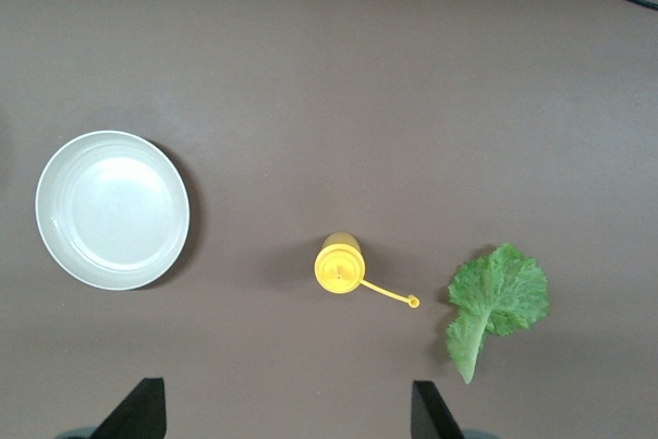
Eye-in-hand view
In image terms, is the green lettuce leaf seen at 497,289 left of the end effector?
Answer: No.
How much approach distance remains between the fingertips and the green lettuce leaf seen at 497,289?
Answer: About 33.7 centimeters.
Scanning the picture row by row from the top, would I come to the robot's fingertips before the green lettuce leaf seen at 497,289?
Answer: No.
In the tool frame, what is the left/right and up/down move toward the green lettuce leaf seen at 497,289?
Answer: Right: 22.8 centimeters; down: 4.2 centimeters.
